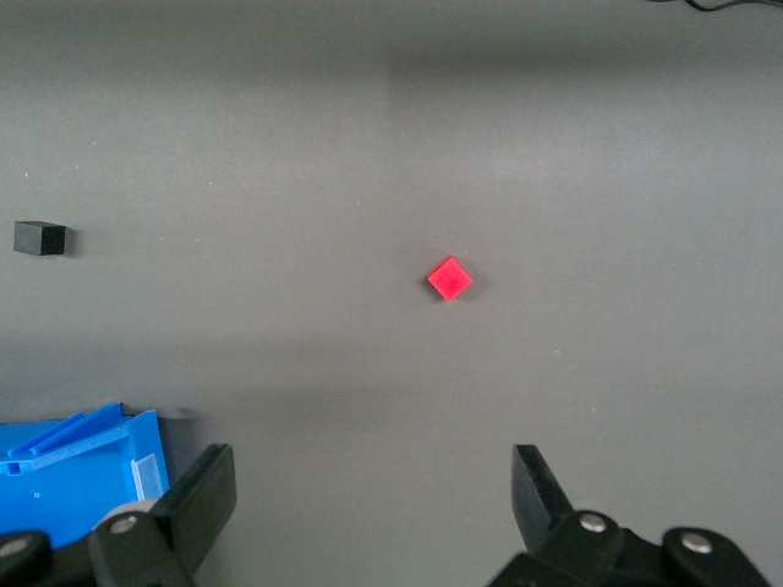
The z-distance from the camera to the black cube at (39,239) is 55 cm.
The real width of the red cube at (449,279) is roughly 4 cm.
